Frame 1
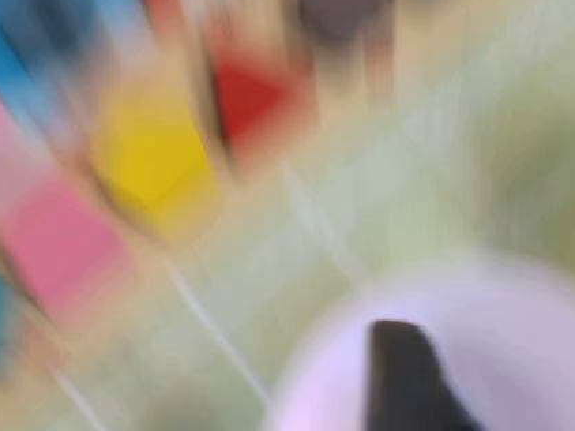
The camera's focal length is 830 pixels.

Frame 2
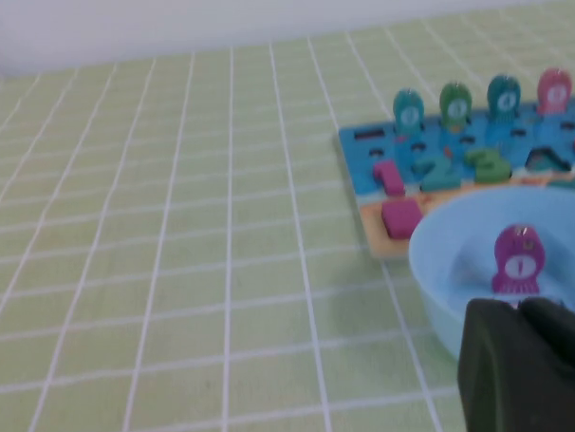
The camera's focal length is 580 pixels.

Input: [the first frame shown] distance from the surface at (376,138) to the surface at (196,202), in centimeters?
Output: 6.2 centimeters
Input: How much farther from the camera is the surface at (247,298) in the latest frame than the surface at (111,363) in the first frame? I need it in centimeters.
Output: 10.2 centimeters
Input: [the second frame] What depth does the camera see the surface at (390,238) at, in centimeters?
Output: 38.4 centimeters
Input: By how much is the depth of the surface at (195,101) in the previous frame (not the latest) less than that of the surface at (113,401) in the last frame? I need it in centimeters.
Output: 4.7 centimeters
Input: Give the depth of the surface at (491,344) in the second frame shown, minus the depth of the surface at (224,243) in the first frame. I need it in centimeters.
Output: -17.2 centimeters
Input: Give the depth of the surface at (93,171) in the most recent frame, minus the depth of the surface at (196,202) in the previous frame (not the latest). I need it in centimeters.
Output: 27.7 centimeters
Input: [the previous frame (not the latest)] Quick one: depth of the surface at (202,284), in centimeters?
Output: 26.7 centimeters
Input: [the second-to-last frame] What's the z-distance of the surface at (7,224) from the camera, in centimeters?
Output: 25.3 centimeters
